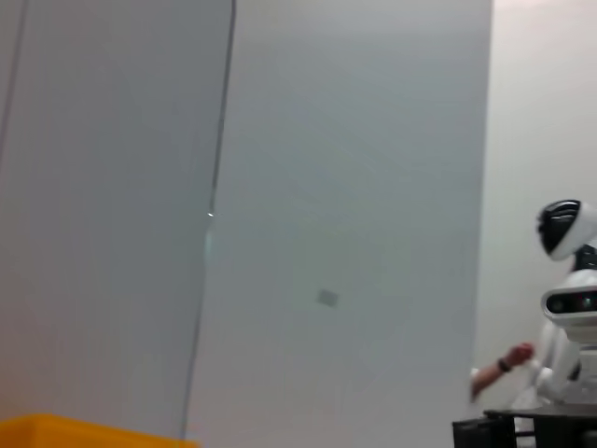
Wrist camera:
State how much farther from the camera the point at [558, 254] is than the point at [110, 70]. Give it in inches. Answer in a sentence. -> The point at [558, 254] is more remote from the camera than the point at [110, 70] by 50.6 inches.
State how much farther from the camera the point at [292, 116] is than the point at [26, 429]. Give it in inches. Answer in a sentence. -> The point at [292, 116] is more remote from the camera than the point at [26, 429] by 12.6 inches.
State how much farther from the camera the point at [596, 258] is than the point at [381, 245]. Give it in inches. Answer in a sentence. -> The point at [596, 258] is more remote from the camera than the point at [381, 245] by 43.4 inches.
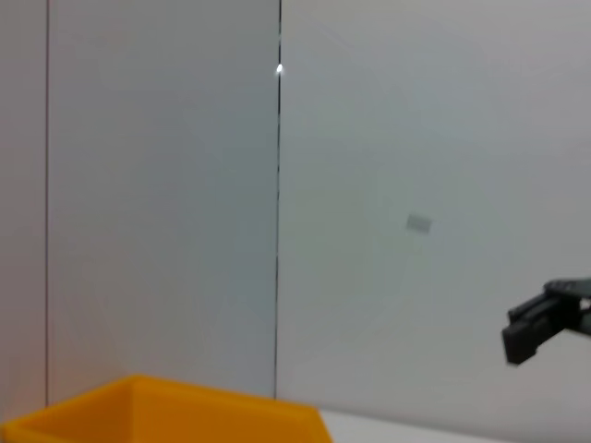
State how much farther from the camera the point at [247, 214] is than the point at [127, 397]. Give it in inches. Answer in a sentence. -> The point at [247, 214] is more remote from the camera than the point at [127, 397] by 8.4 inches.
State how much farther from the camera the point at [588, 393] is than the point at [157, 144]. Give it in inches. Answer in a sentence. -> The point at [588, 393] is more remote from the camera than the point at [157, 144] by 4.3 inches.
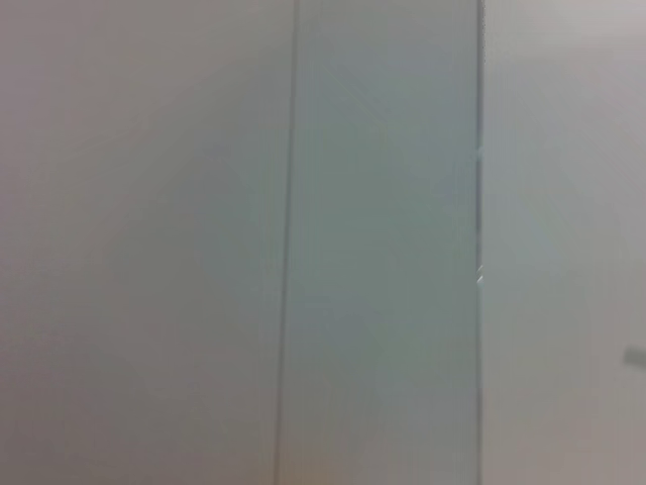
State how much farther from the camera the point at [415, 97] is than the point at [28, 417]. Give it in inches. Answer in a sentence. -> The point at [415, 97] is more remote from the camera than the point at [28, 417] by 15.1 inches.
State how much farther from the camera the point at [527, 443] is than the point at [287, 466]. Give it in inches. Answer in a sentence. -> The point at [527, 443] is more remote from the camera than the point at [287, 466] by 9.9 inches.
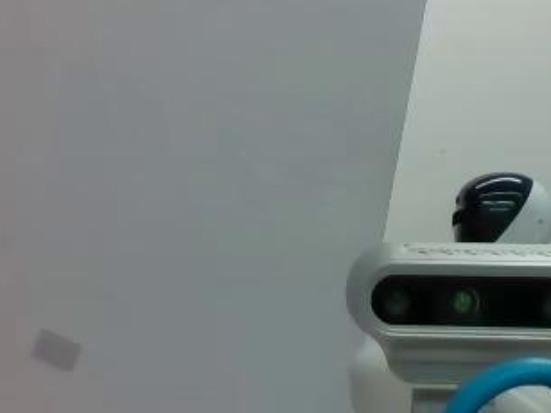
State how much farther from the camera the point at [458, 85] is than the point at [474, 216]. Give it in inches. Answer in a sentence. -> The point at [458, 85] is more remote from the camera than the point at [474, 216] by 20.9 inches.
